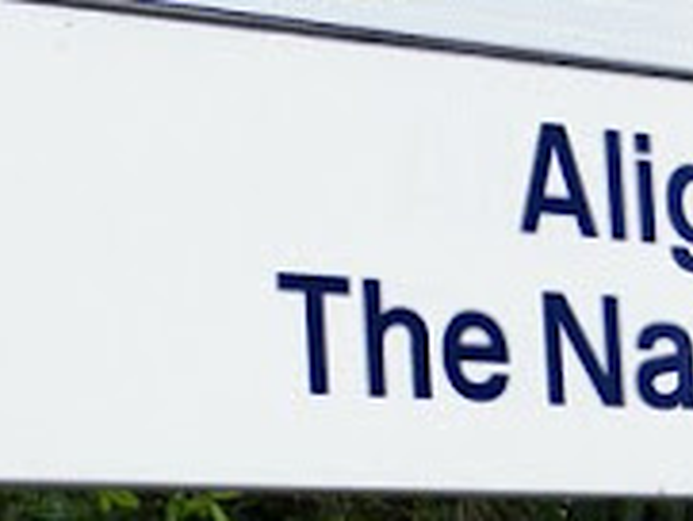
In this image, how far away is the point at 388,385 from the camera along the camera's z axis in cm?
383

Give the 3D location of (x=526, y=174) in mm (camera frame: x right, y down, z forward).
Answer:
(162, -77, 4020)

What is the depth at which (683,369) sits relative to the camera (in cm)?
403

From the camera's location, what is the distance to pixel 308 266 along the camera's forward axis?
384cm

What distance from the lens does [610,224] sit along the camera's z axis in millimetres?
4040

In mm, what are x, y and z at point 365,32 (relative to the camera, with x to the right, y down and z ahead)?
(17, -201, 3963)

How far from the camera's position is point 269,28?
390 centimetres

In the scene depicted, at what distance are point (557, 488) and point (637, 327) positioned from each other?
0.17 m

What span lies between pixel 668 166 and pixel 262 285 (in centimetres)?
49

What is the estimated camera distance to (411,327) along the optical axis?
3.87m

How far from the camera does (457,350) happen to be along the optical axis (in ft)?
12.8

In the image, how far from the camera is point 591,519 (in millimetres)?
6643

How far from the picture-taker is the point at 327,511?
6.67 m

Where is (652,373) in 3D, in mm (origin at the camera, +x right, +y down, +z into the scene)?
(275, 101, 4011)

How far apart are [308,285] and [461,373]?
16 cm
